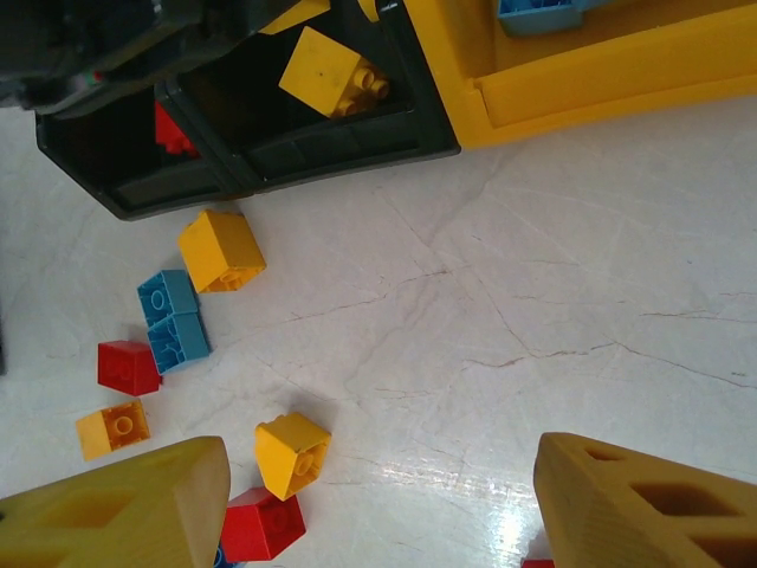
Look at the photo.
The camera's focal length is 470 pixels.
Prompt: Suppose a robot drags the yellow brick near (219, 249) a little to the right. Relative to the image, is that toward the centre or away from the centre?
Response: toward the centre

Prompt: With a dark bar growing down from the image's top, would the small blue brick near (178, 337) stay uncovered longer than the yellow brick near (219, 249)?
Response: yes

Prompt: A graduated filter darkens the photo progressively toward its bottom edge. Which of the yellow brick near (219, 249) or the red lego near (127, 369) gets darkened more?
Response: the red lego

